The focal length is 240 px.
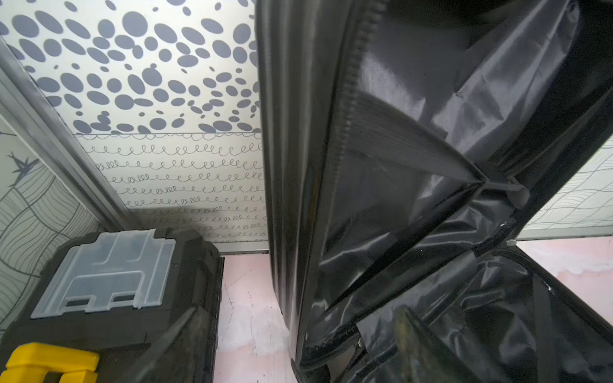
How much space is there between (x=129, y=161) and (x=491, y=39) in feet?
1.56

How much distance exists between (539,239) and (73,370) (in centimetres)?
85.5

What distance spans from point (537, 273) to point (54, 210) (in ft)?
2.43

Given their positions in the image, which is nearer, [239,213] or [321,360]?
[321,360]

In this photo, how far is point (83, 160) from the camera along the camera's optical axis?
0.34m

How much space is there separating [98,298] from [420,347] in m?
0.35

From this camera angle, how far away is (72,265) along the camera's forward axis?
0.30m

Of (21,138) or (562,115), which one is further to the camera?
(21,138)

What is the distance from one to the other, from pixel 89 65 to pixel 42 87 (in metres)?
0.07

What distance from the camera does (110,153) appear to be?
34.8cm

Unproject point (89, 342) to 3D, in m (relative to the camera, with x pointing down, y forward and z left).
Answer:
(0.148, 0.243, 0.228)

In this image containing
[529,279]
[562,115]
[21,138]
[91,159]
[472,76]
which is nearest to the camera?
[472,76]

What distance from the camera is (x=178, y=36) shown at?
258 millimetres

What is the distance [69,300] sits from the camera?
0.882ft

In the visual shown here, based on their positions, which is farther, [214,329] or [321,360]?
[214,329]

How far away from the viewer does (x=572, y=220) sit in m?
0.59

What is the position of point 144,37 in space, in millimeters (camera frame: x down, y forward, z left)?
(-161, 255, 180)

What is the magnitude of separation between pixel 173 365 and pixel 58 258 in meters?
0.37

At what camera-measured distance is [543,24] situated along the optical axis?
0.22 meters

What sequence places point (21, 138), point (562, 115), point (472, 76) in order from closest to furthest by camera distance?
point (472, 76), point (562, 115), point (21, 138)

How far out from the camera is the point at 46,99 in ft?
0.94

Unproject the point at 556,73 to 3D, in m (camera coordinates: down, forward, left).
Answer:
(-0.114, 0.250, -0.257)

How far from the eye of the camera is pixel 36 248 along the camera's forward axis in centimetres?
30.1
